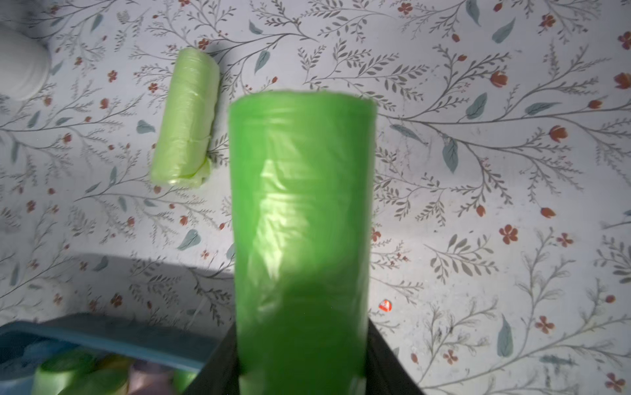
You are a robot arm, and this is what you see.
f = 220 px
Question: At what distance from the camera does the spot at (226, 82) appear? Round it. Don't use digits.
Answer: Twenty-nine centimetres.

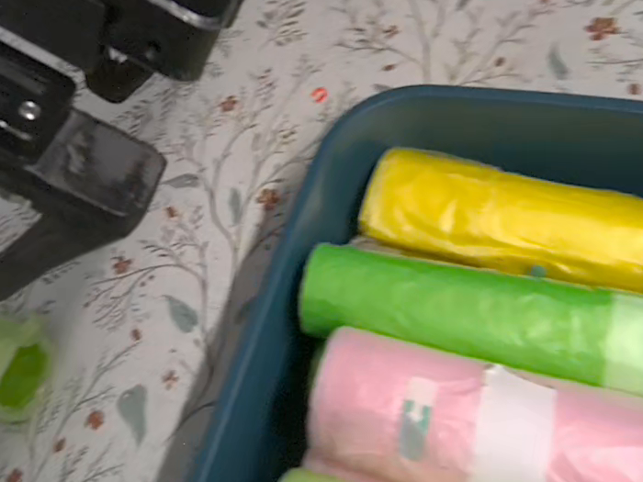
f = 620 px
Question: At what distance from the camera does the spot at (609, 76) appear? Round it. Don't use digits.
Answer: Forty centimetres.

